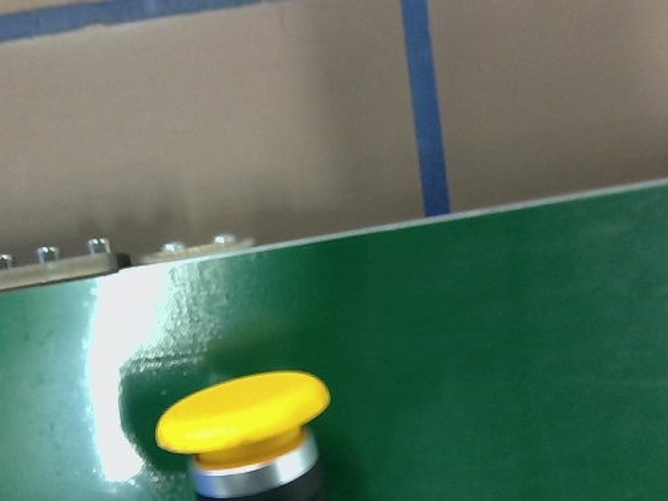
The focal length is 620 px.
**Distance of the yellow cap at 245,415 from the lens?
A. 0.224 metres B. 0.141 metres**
B.

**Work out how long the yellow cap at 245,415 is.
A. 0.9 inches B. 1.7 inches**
B.

